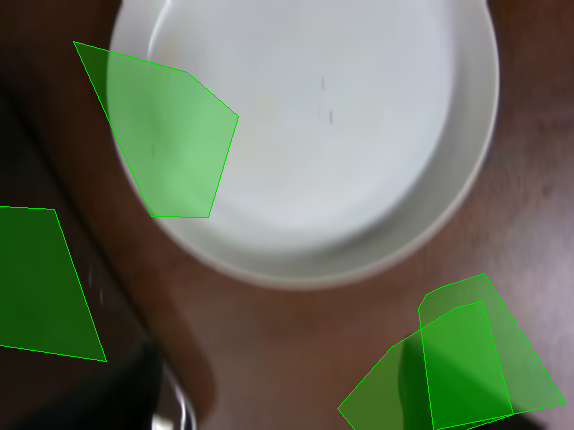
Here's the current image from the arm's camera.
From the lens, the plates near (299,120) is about 21.7 cm away.
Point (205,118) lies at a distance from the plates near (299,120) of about 5.5 cm.
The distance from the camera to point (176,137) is 22.5 cm.
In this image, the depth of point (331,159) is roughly 22.0 cm.
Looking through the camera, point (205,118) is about 22.3 cm away.
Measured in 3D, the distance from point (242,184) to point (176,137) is 4.7 cm.
